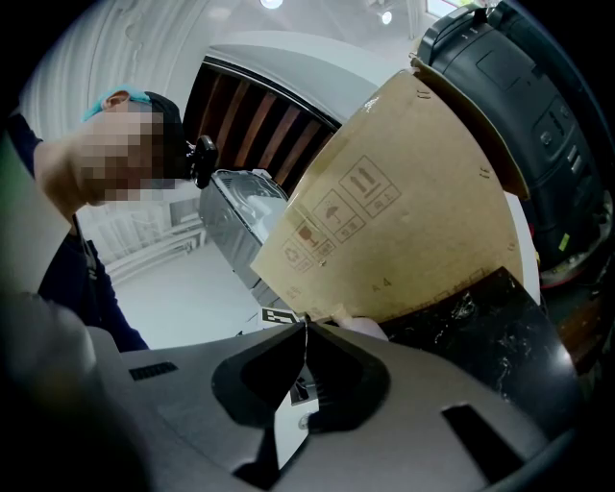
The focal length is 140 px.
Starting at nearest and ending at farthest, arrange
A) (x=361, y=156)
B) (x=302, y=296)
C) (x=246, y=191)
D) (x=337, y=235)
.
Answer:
(x=361, y=156)
(x=337, y=235)
(x=302, y=296)
(x=246, y=191)

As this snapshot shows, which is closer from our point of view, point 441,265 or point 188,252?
point 441,265

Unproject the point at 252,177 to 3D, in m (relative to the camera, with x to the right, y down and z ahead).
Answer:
(-0.442, -0.573, 1.037)

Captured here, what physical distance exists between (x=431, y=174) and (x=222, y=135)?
179.3 cm

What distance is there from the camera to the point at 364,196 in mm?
179

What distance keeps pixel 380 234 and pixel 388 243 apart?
0.018m

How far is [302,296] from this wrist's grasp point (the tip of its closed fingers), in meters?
0.233

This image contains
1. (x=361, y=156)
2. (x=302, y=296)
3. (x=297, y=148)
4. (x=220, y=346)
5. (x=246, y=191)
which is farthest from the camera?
(x=297, y=148)

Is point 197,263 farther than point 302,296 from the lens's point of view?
Yes

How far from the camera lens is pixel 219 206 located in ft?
2.803

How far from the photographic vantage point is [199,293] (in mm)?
1925

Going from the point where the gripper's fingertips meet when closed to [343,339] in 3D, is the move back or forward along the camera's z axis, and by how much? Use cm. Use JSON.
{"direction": "back", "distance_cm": 2.6}

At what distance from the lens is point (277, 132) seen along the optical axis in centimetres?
129.1

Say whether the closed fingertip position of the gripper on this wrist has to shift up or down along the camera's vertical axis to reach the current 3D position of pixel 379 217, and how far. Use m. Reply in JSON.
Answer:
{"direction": "up", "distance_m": 0.096}

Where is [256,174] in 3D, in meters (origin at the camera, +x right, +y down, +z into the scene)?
(-0.432, -0.626, 1.089)

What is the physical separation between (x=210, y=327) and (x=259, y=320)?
2.392 m

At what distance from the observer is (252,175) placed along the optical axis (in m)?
1.054

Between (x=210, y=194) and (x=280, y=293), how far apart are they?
92.2 centimetres

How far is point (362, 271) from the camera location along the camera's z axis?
0.229 m

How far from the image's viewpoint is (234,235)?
0.876 metres

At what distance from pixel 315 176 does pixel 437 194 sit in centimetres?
16.5

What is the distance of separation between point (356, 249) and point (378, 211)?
0.066 metres

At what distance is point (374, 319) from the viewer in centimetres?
26.3

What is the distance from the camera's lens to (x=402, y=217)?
17.0 cm

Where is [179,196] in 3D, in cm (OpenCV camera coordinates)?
(-154.9, -63.8, 134.5)

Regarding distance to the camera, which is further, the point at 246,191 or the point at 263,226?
the point at 246,191

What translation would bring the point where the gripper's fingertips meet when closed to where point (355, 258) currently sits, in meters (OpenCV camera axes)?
(0.082, -0.039, 0.118)
